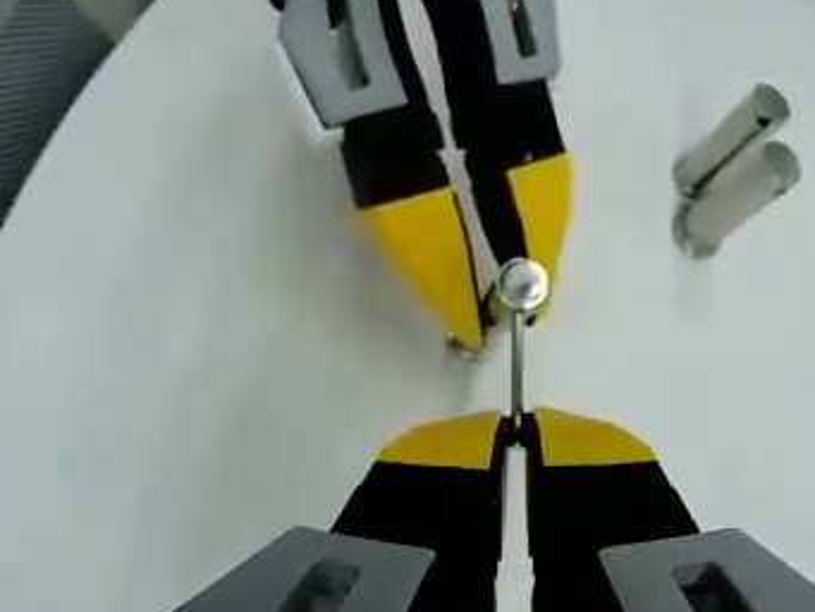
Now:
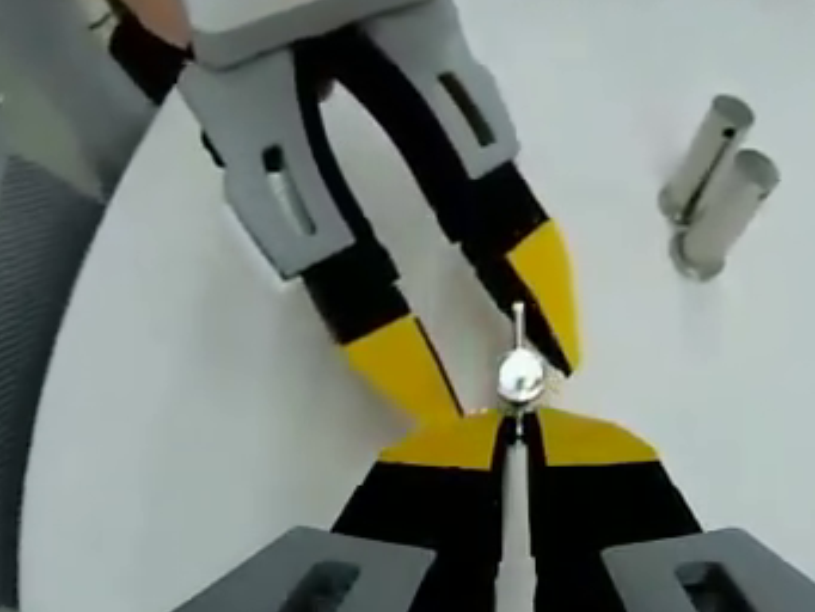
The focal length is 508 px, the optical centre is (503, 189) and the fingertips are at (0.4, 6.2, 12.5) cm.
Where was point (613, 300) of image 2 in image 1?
[606, 251]
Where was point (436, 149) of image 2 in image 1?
[474, 45]
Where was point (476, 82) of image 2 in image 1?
out of view
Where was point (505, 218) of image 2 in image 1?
[521, 137]
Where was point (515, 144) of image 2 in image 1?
[554, 64]
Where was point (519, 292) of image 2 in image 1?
[510, 217]
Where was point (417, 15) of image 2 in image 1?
out of view
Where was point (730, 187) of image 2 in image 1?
[750, 173]
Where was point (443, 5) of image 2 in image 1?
out of view
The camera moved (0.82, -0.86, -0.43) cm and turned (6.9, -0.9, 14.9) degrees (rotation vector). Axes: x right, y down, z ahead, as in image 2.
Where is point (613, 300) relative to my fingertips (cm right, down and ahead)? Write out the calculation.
Same point in image 1: (606, 251)
Lens distortion: small
With the camera's turn undone = (606, 251) rotated by (-6.9, 0.9, -14.9) degrees = (637, 283)
Shift in x = 637 - 613 = 24 px
Pixels from centre = 637 - 503 = 134 px
Depth = (focal length * move right - pixels from centre * move ahead) / shift = (508 * 0.82 - 134 * (-0.43)) / 24 = (416.56 - (-57.62)) / 24 = 474.18 / 24 = 19.8 cm
Right of the camera: about 4.4 cm
Down from the camera: about 4.5 cm
From the fingertips = (right, down, depth) - fingertips = (4.4, 4.5, 19.8) - (0.4, 6.2, 12.5) = (4.0, -1.7, 7.3) cm
Between the fingers? no
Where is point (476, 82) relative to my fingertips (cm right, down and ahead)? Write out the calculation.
Same point in image 1: out of view, so can't triangulate
Depth by eye: about 14.7 cm
Right of the camera = (x - centre x) * depth / focal length = (476 - 503) * 14.7 / 508 = -0.8 cm
Down from the camera = (y - centre y) * depth / focal length = (82 - 189) * 14.7 / 508 = -3.1 cm
From the fingertips = (right, down, depth) - fingertips = (-0.8, -3.1, 14.7) - (0.4, 6.2, 12.5) = (-1.2, -9.3, 2.2) cm
Between the fingers? no
